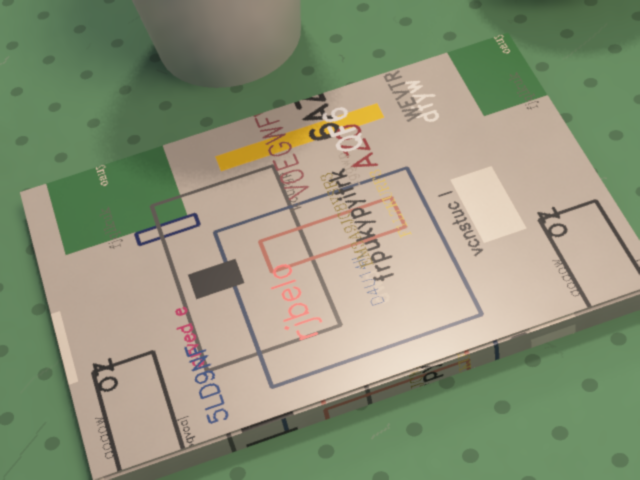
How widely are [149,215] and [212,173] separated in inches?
1.07

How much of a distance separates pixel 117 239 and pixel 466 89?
0.13 meters

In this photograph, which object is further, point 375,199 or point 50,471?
point 375,199

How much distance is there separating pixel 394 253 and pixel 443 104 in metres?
0.07

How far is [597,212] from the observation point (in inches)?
18.95

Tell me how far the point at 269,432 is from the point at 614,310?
0.11 meters

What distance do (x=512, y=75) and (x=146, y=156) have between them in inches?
5.26

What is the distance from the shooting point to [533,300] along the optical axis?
0.46 m

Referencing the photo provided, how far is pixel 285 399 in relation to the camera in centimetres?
45.1

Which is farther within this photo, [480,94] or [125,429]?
[480,94]

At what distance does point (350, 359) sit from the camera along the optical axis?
457mm

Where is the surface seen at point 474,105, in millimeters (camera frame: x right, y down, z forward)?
(54, -47, 520)

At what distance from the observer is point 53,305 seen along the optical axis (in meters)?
0.49

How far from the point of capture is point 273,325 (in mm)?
470

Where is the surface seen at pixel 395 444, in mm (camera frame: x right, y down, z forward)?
(23, 62, 446)

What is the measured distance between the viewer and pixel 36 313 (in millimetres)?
499

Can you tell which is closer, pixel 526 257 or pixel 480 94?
pixel 526 257

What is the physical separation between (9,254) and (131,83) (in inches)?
3.50

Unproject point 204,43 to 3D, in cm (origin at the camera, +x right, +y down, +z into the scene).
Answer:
(-4.2, -7.1, 53.6)

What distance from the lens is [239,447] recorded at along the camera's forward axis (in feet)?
1.48

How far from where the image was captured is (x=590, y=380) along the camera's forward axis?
0.45 m
